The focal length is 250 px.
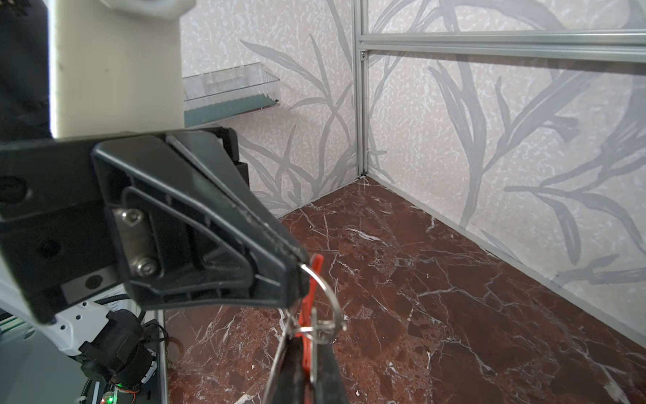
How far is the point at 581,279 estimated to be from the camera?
1.637 feet

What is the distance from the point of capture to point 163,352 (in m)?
0.471

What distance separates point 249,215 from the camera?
7.5 cm

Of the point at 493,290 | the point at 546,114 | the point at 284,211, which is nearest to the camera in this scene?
the point at 546,114

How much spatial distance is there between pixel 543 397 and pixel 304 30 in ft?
2.703

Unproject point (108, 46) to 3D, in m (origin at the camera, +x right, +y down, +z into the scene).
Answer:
(-0.078, -0.053, 0.085)

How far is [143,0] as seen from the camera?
79mm

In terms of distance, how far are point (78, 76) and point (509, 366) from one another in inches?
22.94

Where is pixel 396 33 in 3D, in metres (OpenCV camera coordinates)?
(0.180, -0.392, 0.638)

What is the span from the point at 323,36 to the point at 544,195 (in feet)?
2.012

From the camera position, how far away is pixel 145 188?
79 millimetres

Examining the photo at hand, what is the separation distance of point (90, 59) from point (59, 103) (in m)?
0.019

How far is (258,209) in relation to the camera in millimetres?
79

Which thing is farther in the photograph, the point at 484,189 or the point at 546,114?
the point at 484,189

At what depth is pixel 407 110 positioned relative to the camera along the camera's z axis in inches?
27.61

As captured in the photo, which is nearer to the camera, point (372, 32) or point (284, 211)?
point (372, 32)

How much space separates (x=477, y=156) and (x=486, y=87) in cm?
13.7

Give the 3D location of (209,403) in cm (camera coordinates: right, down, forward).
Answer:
(-19.5, 32.2, 40.3)

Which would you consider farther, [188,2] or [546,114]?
[546,114]

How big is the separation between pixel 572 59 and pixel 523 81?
0.064m

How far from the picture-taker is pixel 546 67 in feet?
1.430

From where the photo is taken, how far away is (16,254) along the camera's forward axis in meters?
0.074

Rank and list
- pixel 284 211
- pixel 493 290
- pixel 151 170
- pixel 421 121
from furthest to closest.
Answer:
pixel 284 211
pixel 421 121
pixel 493 290
pixel 151 170
